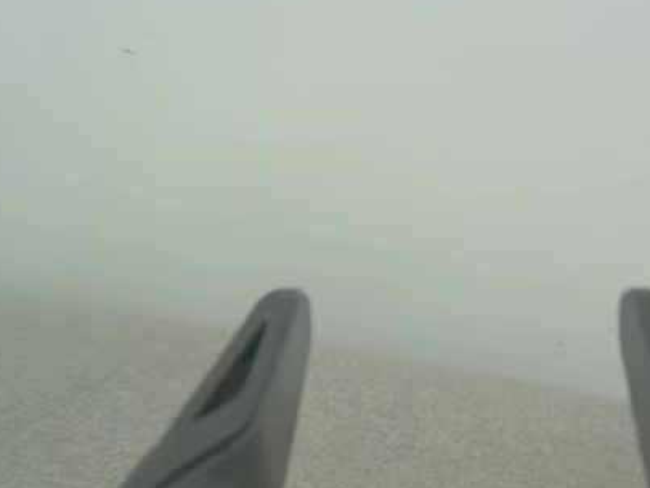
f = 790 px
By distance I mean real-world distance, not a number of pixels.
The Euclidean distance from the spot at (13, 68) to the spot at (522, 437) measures 60.1 centimetres.
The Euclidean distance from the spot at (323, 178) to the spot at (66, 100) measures 26.4 centimetres.
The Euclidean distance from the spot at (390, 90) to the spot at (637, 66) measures 18.5 centimetres.
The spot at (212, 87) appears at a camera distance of 67.9 centimetres.
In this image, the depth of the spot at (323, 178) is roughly 65.6 centimetres.
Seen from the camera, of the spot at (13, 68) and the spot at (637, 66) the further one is the spot at (13, 68).
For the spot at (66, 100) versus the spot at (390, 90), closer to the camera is the spot at (390, 90).
